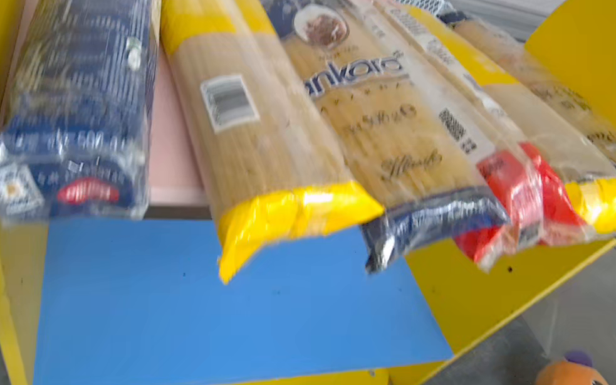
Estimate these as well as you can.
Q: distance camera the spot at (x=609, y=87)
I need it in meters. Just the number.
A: 0.438
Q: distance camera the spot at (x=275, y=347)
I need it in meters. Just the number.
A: 0.469
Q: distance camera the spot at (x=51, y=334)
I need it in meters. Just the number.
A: 0.370
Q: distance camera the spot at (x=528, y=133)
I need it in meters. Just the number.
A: 0.316
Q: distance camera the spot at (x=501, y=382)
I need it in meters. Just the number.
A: 0.768
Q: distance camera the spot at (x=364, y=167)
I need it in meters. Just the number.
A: 0.240
